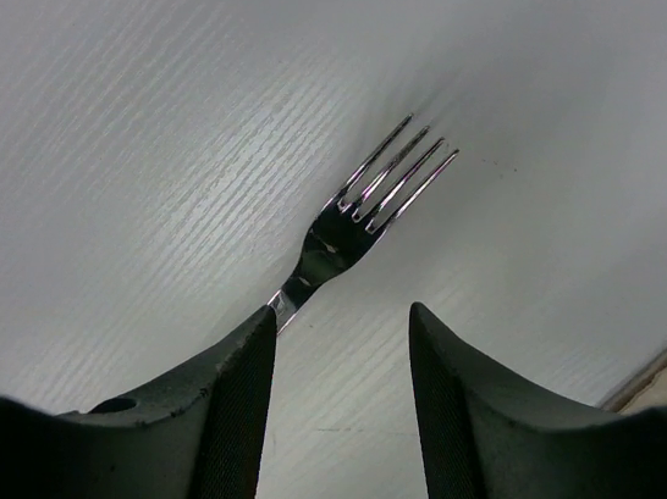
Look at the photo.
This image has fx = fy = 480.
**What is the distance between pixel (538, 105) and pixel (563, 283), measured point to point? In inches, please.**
2.7 inches

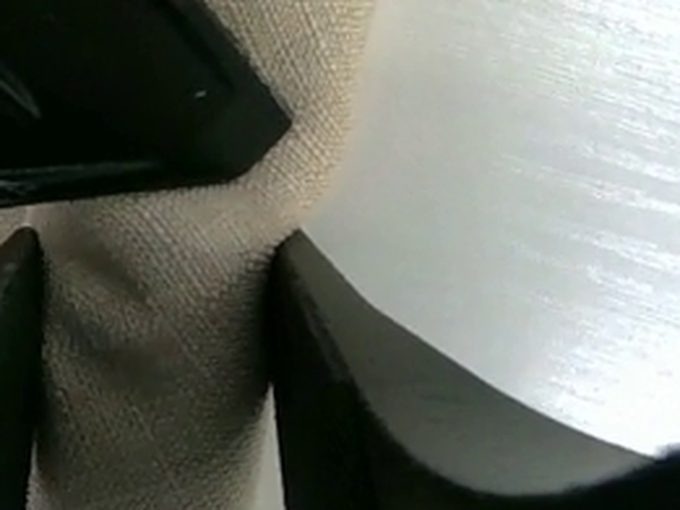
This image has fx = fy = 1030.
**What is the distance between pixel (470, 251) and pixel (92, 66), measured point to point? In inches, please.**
2.6 inches

